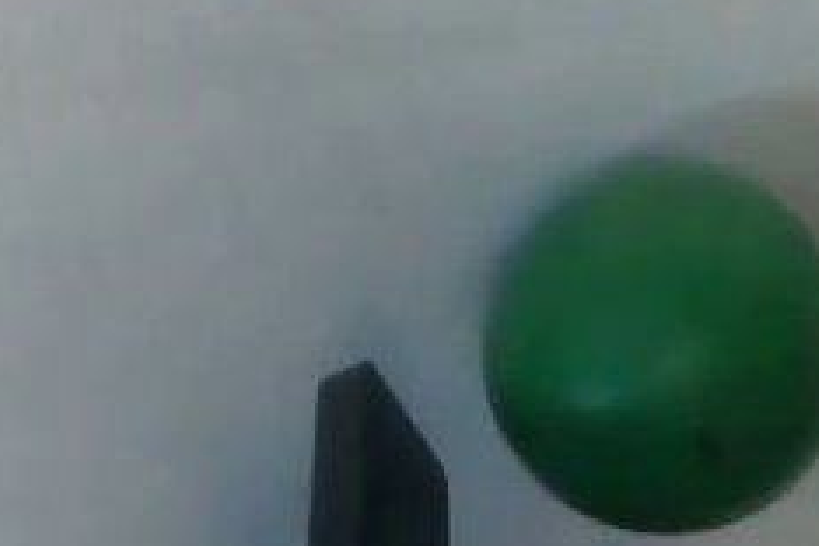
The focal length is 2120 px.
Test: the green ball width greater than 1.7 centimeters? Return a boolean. True
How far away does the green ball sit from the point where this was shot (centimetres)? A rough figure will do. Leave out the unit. 23
